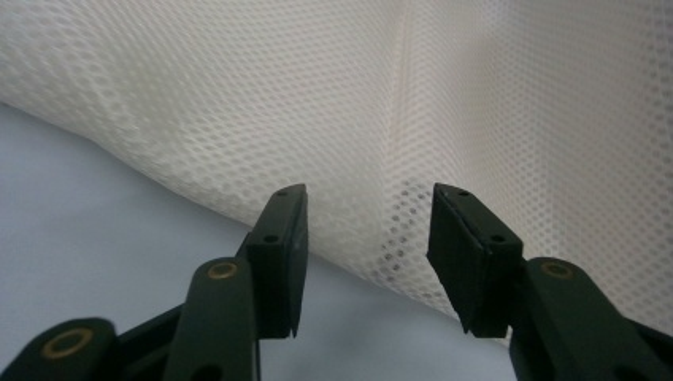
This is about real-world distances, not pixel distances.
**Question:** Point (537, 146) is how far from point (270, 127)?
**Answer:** 133 mm

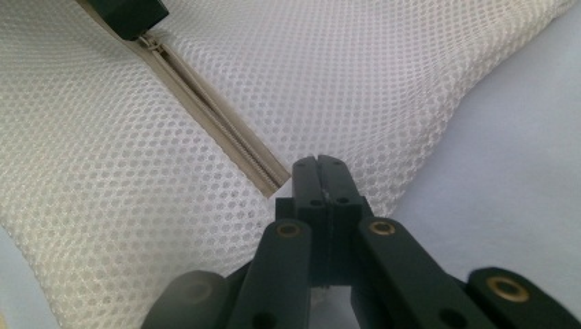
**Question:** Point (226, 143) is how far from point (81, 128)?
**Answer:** 56 mm

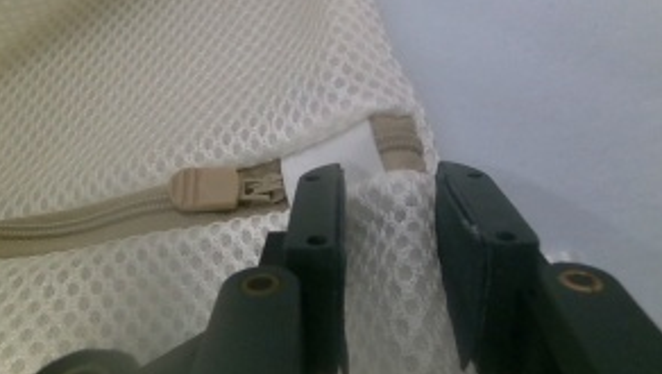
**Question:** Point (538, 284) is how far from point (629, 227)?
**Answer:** 54 mm

